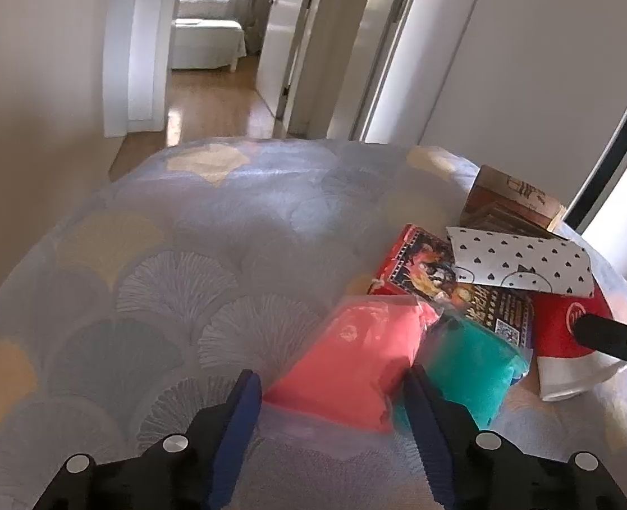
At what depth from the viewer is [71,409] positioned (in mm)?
102

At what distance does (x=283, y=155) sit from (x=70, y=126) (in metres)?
0.689

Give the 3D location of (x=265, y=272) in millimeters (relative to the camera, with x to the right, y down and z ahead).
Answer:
(-24, 8, 174)

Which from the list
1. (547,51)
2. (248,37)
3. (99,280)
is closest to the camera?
(99,280)

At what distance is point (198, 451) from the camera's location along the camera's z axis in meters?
0.072

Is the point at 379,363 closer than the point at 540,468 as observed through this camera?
No

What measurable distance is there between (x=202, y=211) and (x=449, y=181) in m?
0.215

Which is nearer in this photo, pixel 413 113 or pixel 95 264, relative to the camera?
pixel 95 264

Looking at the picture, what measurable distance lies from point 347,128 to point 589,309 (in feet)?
3.336

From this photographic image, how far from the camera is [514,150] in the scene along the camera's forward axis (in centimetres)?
67.3

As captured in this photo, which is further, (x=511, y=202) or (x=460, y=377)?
(x=511, y=202)

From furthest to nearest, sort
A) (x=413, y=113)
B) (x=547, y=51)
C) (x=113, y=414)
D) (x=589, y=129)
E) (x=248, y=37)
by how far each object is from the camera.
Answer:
(x=248, y=37) > (x=413, y=113) > (x=547, y=51) > (x=589, y=129) > (x=113, y=414)

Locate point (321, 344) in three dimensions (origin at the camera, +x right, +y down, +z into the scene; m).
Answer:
(0.003, 0.033, 0.124)

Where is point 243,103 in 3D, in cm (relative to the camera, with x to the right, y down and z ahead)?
(-55.6, -120.1, 251.6)

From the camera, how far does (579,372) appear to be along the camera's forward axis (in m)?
0.144

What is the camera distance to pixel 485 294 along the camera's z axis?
0.167 m

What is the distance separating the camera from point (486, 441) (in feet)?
0.225

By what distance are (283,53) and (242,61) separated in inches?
59.97

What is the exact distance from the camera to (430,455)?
0.081 m

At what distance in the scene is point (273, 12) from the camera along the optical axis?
233.5cm

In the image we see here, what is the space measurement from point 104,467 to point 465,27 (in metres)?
1.105

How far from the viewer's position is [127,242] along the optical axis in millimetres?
168

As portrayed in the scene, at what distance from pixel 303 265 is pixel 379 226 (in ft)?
0.217
